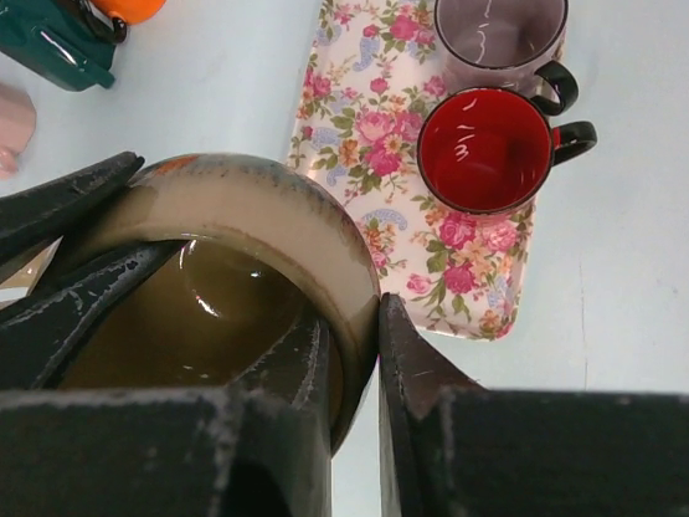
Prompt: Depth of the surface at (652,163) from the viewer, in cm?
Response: Depth: 37.2 cm.

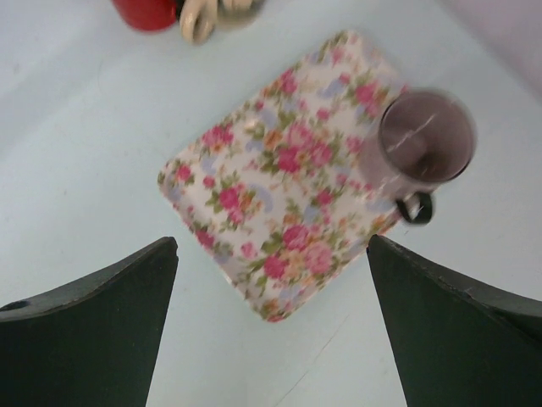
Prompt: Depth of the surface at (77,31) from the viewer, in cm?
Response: Depth: 41.1 cm.

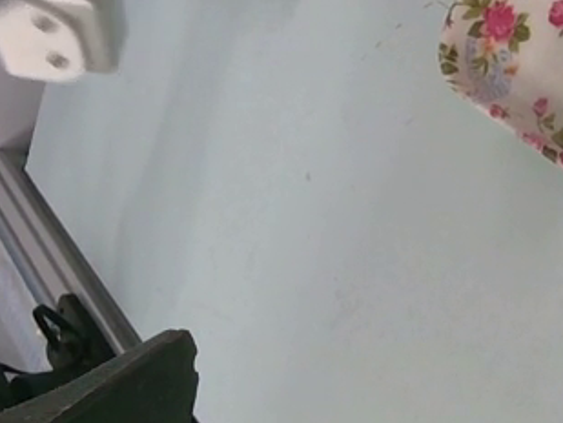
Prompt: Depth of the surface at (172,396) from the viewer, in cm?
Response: Depth: 13.7 cm.

